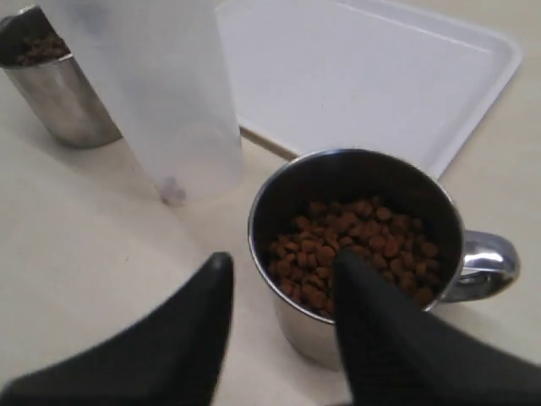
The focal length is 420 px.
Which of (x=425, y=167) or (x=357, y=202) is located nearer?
(x=357, y=202)

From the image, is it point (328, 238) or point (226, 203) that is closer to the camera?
point (328, 238)

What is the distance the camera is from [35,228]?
28.6 centimetres

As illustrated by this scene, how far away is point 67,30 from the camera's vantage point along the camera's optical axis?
0.184 meters

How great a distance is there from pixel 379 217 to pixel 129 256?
15.6cm

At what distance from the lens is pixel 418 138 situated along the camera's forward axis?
30.9 centimetres

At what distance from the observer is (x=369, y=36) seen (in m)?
0.399

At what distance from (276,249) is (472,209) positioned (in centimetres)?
13.7

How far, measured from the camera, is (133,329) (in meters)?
0.075

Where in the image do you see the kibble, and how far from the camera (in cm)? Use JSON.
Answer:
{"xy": [373, 233], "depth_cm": 21.0}

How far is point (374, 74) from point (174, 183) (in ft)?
0.667

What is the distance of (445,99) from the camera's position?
1.097 feet

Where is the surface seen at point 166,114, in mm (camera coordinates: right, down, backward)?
(-55, -38, -222)

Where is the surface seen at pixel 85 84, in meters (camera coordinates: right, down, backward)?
(-0.127, -0.071, -0.291)

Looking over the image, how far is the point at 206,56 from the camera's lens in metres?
0.212

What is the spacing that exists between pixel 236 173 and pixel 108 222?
0.092m

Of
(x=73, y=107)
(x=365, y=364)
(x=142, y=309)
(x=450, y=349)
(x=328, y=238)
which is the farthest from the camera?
(x=73, y=107)

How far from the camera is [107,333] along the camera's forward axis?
0.236 metres
